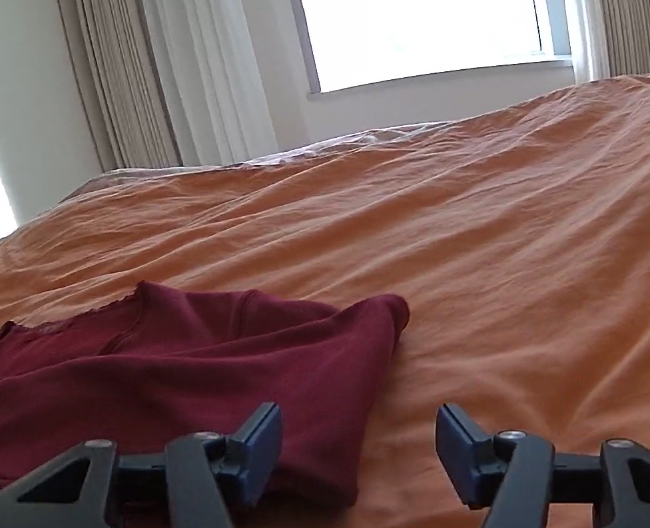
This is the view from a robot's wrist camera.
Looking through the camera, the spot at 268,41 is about 254.8 cm away.
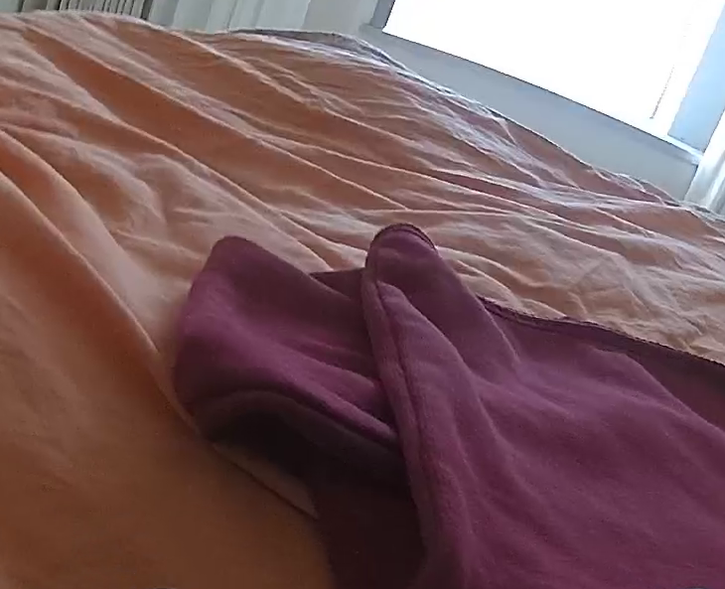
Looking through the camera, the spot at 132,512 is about 17.4 cm away.
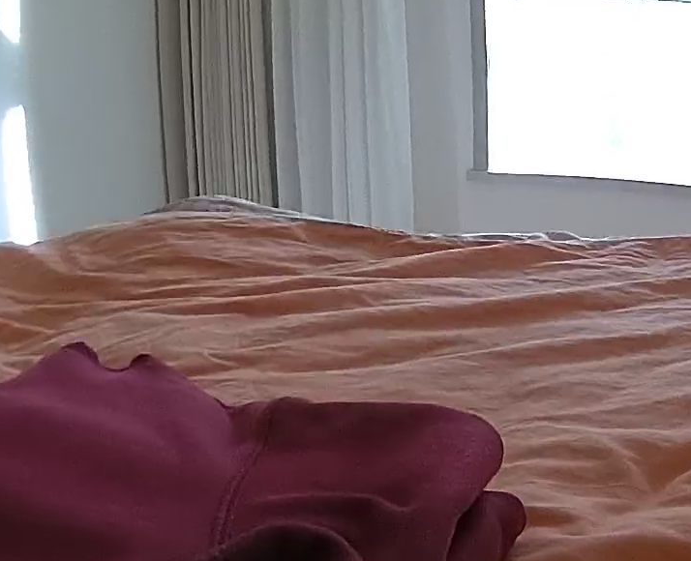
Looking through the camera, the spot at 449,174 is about 293.2 cm away.
